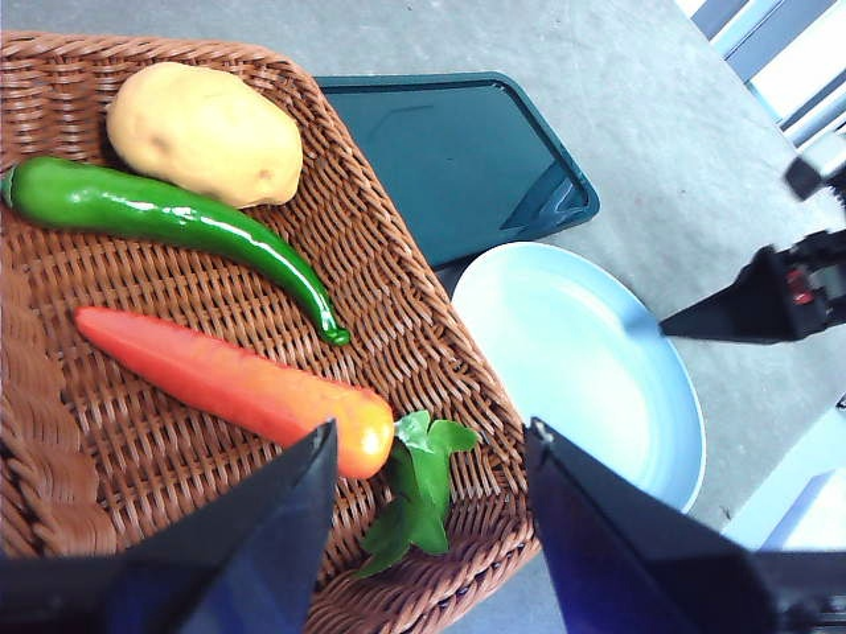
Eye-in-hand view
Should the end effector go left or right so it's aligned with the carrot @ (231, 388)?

Left

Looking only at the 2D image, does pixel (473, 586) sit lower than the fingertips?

Yes

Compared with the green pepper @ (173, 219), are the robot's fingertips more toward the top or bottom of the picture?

Bottom

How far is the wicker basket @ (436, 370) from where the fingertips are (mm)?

About 164 mm

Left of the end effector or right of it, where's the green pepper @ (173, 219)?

Left

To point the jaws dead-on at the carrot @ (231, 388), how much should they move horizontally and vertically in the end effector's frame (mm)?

Left 82 mm and down 41 mm

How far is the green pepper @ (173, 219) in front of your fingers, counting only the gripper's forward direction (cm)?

About 16.2 cm

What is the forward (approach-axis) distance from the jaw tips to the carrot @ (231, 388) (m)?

About 0.105 m

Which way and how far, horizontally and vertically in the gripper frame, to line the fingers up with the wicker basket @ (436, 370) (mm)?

Right 2 mm and down 57 mm

